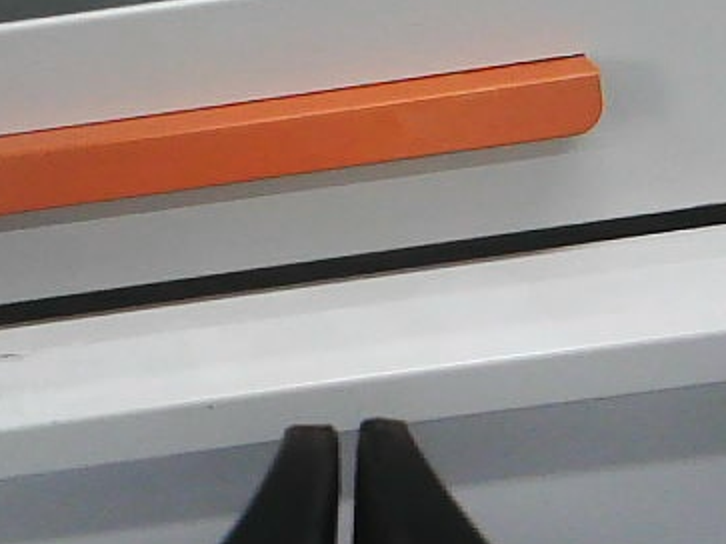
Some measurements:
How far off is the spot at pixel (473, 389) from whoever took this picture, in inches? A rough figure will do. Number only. 13
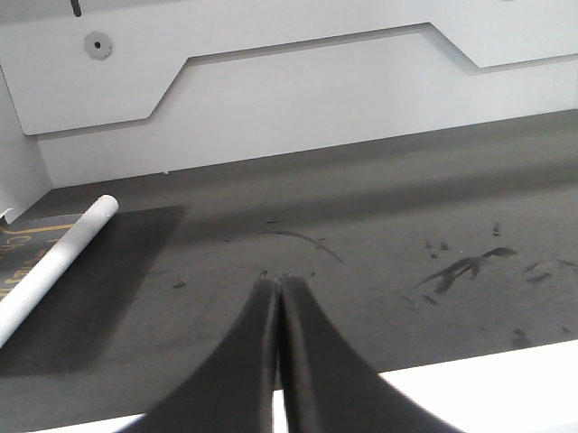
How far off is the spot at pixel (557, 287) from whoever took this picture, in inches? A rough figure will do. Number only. 17
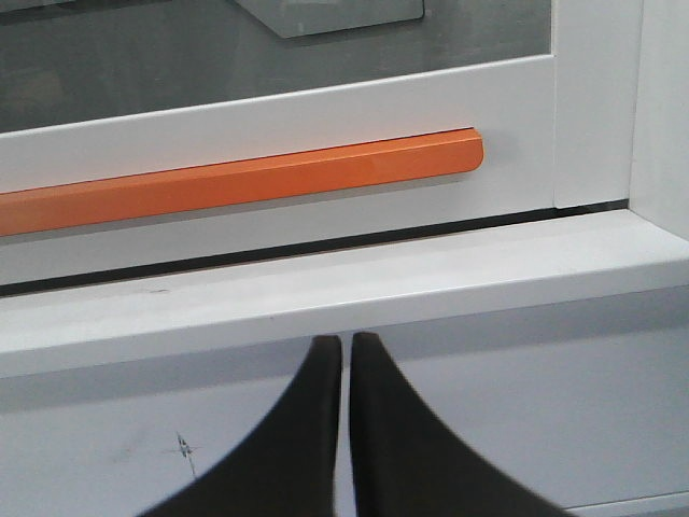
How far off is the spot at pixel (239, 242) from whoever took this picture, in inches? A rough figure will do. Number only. 15
